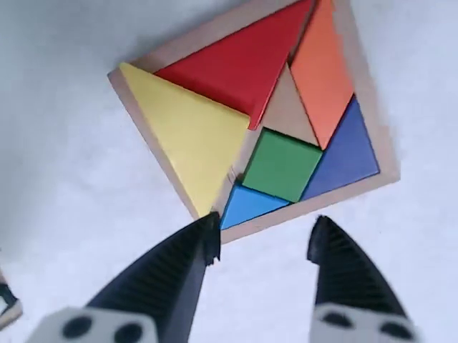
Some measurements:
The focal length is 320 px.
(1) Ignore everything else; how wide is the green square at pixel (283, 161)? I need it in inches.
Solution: 1.4 inches.
